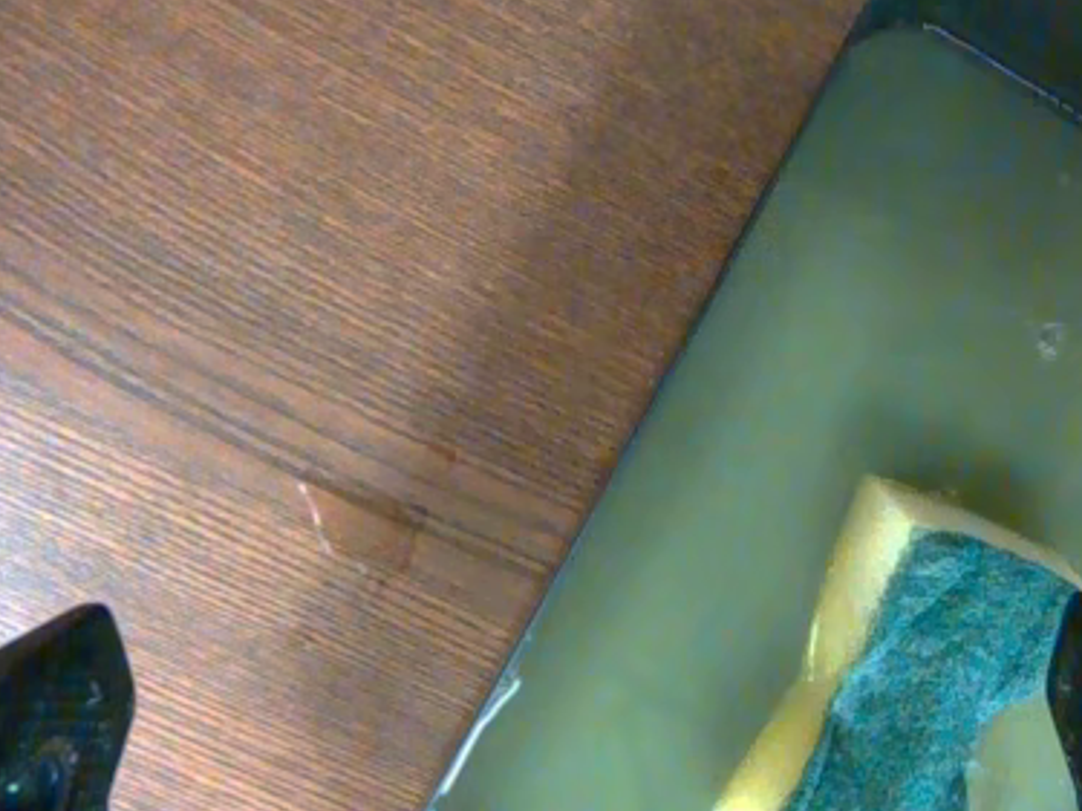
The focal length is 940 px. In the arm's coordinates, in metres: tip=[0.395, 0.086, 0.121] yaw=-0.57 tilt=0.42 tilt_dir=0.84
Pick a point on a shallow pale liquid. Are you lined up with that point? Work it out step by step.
Shallow pale liquid: pixel (1002, 330)
Spot straight below the gripper: (557, 437)
Error right in the picture: about 0.109 m
Error up in the picture: about 0.026 m
Picture right, in the arm's axes = (cos(yaw), sin(yaw)) = (cos(-0.57), sin(-0.57)) = (0.842, -0.540)
Picture up, in the arm's axes = (-sin(yaw), cos(yaw)) = (0.540, 0.842)
Move = error right * picture right + error up * picture up = 0.109 * (0.842, -0.540) + 0.026 * (0.540, 0.842) = (0.106, -0.037) m
Target = tip + move = (0.395, 0.086) + (0.106, -0.037) = (0.501, 0.049) m
Length of the move = sqrt(0.106^2 + (-0.037)^2) = 0.112 m
Lined up (within 0.02 m)? 0.112 >= 0.02, so no
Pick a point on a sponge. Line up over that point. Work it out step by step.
Sponge: pixel (944, 593)
Spot straight below the gripper: (557, 437)
Error right in the picture: about 0.084 m
Error up in the picture: about -0.029 m
Picture right, in the arm's axes = (cos(yaw), sin(yaw)) = (cos(-0.57), sin(-0.57)) = (0.842, -0.540)
Picture up, in the arm's axes = (-sin(yaw), cos(yaw)) = (0.540, 0.842)
Move = error right * picture right + error up * picture up = 0.084 * (0.842, -0.540) + (-0.029) * (0.540, 0.842) = (0.055, -0.070) m
Target = tip + move = (0.395, 0.086) + (0.055, -0.070) = (0.450, 0.016) m
Length of the move = sqrt(0.055^2 + (-0.070)^2) = 0.089 m
Lined up to begin with (within 0.02 m)? 0.089 >= 0.02, so no
